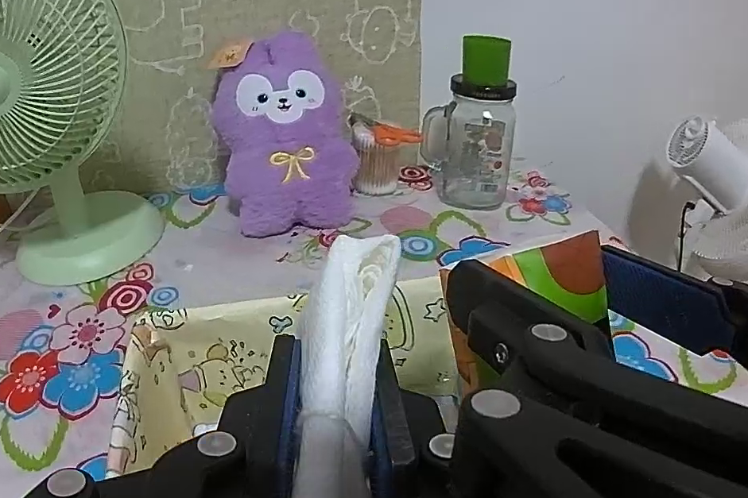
If the image is turned a quarter turn counterclockwise, does the purple plush toy end up lower or higher than the green lid?
lower
Between the green lid and the purple plush toy, which would max() with key set to pixel x return, the green lid or the purple plush toy?
the green lid
